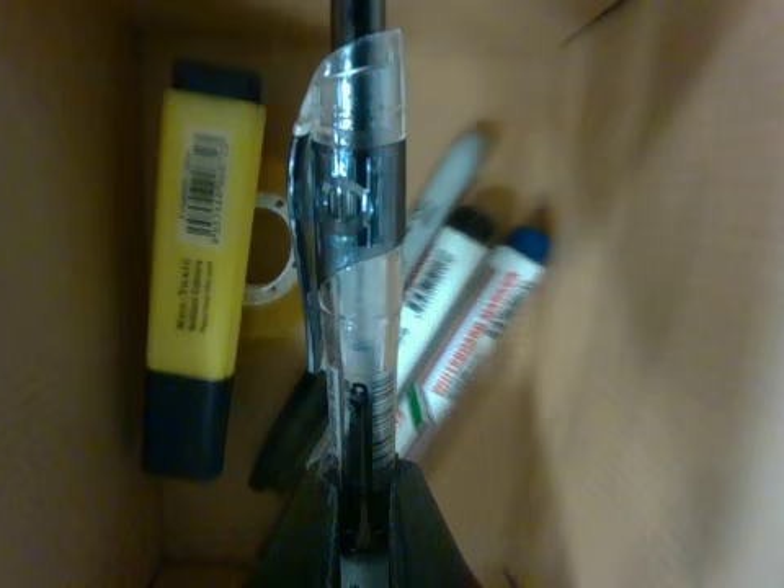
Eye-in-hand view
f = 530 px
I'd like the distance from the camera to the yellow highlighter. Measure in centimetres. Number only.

13.3

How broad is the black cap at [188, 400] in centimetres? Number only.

2.3

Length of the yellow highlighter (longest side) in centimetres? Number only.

11.5

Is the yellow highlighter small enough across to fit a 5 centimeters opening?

Yes

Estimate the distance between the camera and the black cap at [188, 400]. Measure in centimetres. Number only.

15.0

